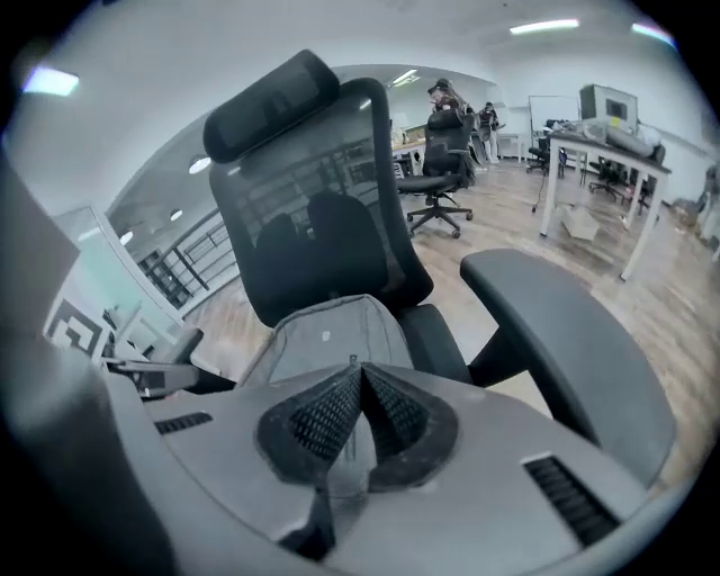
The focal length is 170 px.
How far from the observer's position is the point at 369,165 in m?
0.30

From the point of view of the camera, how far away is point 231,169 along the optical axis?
324mm

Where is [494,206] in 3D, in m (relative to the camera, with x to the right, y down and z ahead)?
(1.399, -0.835, 1.463)

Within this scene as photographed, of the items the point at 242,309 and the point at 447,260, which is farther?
the point at 242,309

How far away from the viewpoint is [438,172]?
1298mm

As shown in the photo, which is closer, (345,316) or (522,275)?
(522,275)

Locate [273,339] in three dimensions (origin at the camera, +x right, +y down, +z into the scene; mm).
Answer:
(-217, 133, 376)

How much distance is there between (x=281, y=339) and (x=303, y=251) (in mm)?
217

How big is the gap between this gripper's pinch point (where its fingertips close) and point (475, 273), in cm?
14.2

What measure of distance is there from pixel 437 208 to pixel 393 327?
4.841 feet

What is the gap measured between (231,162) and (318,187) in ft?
0.89

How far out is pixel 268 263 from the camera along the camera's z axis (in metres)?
0.39

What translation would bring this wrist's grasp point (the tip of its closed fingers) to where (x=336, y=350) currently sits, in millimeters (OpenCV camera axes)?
(-45, 76, 213)

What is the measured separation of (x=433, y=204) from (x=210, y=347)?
2.48 meters

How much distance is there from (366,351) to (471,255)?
22.8 centimetres

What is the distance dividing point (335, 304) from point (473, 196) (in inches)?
90.27

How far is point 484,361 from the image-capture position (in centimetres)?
20.8

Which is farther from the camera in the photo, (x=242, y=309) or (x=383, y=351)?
(x=242, y=309)

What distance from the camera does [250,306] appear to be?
4.902 ft

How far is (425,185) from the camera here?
1094 millimetres

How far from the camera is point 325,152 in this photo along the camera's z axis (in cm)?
30.1

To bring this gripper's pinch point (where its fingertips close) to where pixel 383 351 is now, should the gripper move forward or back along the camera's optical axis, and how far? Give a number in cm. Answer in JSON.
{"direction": "forward", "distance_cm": 16.1}

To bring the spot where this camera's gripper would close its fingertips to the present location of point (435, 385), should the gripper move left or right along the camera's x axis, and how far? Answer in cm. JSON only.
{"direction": "right", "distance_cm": 4.3}

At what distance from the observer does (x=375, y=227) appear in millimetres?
339

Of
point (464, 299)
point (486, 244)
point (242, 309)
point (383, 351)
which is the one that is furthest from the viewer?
point (242, 309)

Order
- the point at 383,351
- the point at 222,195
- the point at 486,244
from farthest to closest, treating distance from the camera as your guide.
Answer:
1. the point at 486,244
2. the point at 222,195
3. the point at 383,351

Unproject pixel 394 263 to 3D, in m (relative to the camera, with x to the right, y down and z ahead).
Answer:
(0.066, -0.044, 0.357)
